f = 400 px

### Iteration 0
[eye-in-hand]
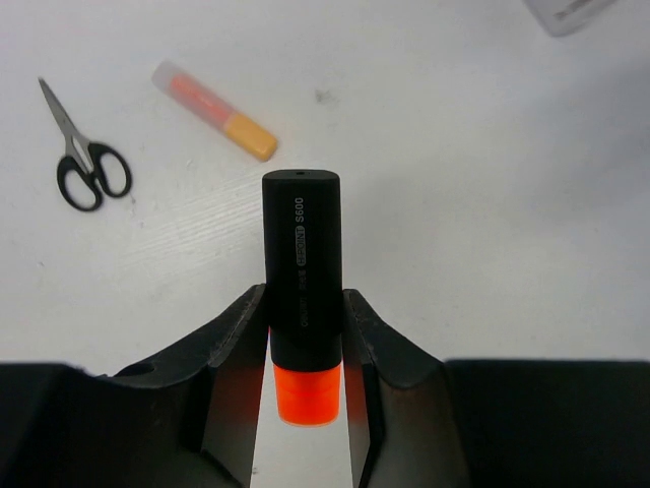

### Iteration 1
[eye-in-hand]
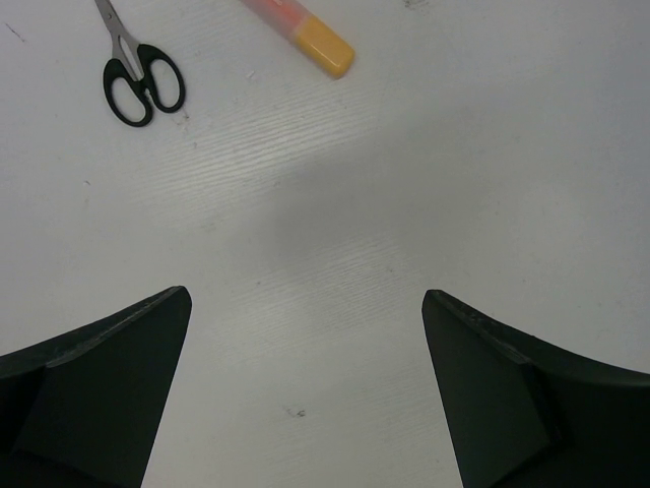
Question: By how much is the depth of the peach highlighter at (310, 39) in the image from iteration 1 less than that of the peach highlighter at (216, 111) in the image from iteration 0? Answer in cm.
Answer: 5.6 cm.

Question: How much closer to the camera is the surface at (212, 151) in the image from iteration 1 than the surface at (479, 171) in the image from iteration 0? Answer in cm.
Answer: 6.9 cm.

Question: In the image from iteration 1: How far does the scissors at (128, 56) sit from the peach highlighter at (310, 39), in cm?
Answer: 13.8 cm.

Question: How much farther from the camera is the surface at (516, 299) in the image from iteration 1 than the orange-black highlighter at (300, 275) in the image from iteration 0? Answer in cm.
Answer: 21.9 cm.

